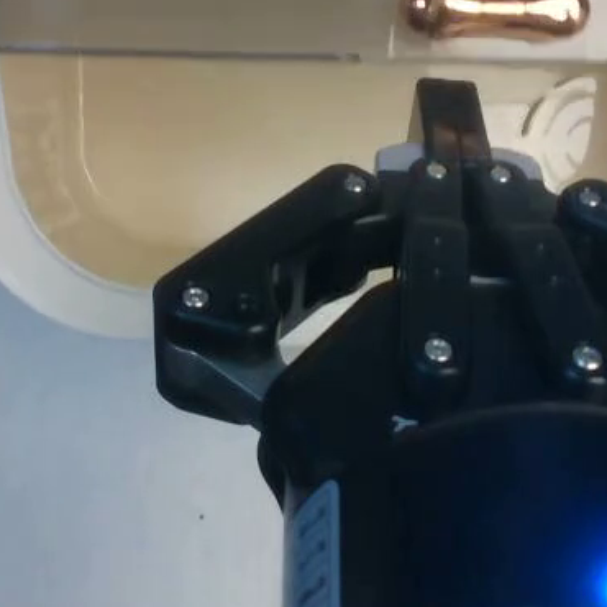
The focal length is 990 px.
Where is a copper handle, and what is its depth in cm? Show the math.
Location: (499, 10)
Endpoints: (399, 11), (589, 11)
Apparent size = 589 - 399 = 190 px
Real size ~ 4.7 cm
Distance = focal length * real size / apparent size = 990 * 4.7 / 190 = 24.5 cm
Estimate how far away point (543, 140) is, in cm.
50.4
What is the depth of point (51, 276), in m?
0.375
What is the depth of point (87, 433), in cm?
52.8
